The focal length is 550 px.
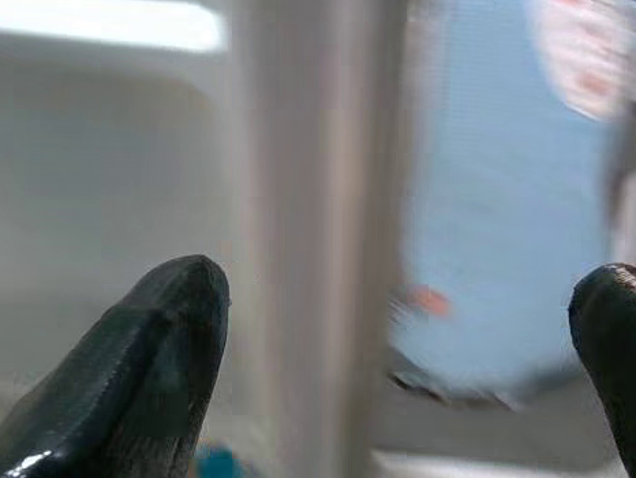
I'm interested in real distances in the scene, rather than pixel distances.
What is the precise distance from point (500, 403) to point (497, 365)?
0.129 feet

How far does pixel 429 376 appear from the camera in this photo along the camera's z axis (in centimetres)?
57.3

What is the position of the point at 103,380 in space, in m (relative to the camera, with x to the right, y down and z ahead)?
(-0.024, 0.016, 0.065)

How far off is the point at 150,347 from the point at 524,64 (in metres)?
0.57

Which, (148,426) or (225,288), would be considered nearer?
(148,426)

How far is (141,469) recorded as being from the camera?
0.07 m

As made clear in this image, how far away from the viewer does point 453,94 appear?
0.56 m

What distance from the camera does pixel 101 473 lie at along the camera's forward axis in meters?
0.06

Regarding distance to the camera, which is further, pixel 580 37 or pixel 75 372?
pixel 580 37

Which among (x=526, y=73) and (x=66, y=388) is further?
(x=526, y=73)

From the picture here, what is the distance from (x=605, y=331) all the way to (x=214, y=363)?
0.216ft

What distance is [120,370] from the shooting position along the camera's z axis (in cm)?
6.6

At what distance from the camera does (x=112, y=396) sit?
0.209 feet

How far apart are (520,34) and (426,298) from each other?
0.29 metres

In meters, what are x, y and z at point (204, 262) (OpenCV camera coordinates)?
(-0.020, 0.004, 0.102)

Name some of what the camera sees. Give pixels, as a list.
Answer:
- blue appliance [512,194]

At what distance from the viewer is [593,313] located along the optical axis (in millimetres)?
93

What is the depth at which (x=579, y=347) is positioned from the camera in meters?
0.10
